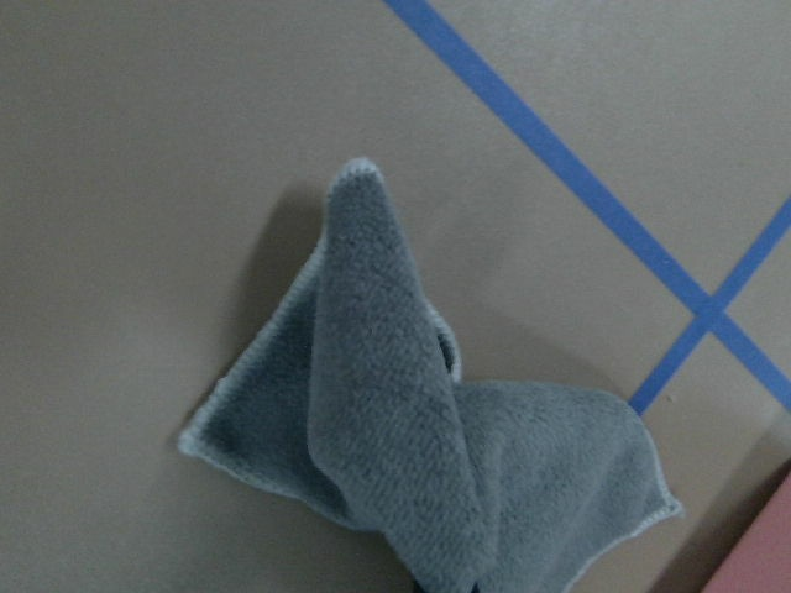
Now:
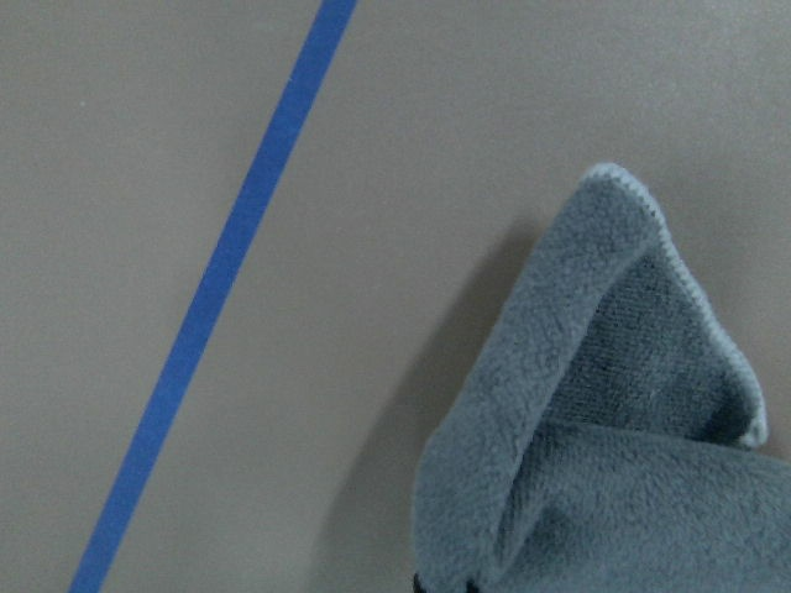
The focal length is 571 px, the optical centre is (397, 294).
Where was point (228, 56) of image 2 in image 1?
out of view
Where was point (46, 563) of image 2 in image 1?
out of view
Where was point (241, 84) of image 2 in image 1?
out of view
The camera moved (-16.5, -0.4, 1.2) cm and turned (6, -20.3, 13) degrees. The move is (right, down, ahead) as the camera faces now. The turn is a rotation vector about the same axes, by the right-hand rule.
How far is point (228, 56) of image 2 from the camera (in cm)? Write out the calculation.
Match in image 1: out of view, so can't triangulate
Depth by eye ~ 18.0 cm
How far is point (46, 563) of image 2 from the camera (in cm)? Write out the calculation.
Match in image 1: out of view, so can't triangulate
Depth by eye ~ 19.7 cm
